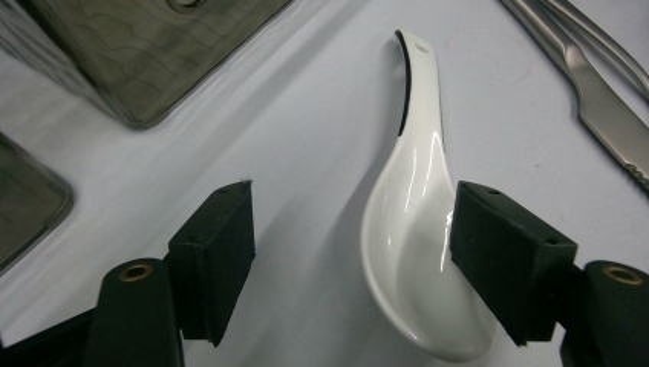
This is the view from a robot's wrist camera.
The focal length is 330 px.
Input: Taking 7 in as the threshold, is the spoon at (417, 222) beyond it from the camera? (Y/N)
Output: N.
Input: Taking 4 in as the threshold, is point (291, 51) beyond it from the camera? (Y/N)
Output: Y.
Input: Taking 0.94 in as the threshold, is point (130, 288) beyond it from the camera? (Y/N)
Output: Y.
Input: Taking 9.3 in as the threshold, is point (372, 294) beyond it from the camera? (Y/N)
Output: N.
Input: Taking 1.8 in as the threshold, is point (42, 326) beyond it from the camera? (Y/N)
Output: Y.
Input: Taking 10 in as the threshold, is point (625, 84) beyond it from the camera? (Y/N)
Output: N.
